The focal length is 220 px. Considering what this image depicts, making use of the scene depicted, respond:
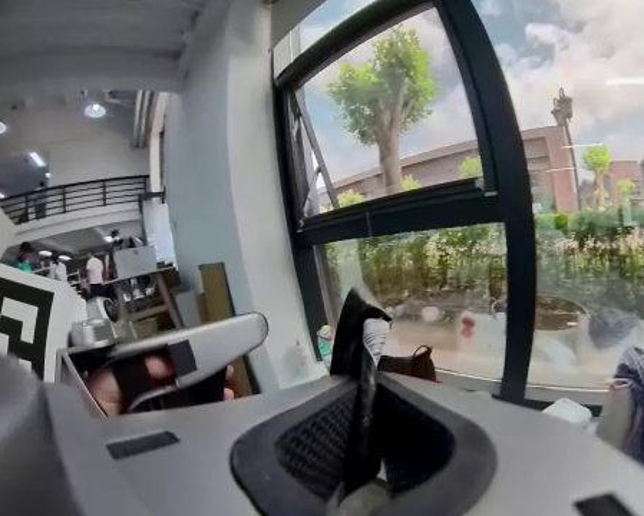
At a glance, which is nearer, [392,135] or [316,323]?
[392,135]

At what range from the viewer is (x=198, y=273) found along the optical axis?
167.3cm

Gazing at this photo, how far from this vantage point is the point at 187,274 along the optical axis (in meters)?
2.14

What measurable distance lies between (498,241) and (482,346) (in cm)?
39.1

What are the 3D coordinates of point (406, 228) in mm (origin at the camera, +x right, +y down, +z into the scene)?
(263, -96, 640)

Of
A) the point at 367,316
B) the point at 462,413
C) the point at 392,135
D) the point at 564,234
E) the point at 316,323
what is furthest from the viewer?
the point at 316,323

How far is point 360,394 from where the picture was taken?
0.299ft

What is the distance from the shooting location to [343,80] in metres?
0.80

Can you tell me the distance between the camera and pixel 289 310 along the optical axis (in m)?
1.03

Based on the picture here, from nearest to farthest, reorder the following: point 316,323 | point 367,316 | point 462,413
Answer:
point 462,413, point 367,316, point 316,323

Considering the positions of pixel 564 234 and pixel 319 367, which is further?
pixel 319 367

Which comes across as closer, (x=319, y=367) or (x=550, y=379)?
(x=550, y=379)

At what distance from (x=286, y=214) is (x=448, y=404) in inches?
41.02

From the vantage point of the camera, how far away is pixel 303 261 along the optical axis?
1073 mm

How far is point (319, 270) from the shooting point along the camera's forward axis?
1.13 metres

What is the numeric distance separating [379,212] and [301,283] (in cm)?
53.7

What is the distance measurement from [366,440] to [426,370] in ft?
2.11

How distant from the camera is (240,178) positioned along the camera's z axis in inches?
35.57

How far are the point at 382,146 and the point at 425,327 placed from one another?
72.9cm

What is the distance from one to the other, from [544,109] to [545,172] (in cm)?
17.5

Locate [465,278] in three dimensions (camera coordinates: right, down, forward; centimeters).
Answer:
(47.7, 6.8, 61.8)

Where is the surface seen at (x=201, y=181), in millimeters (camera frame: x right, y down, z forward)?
(-728, -453, 1231)

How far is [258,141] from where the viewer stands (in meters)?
0.96
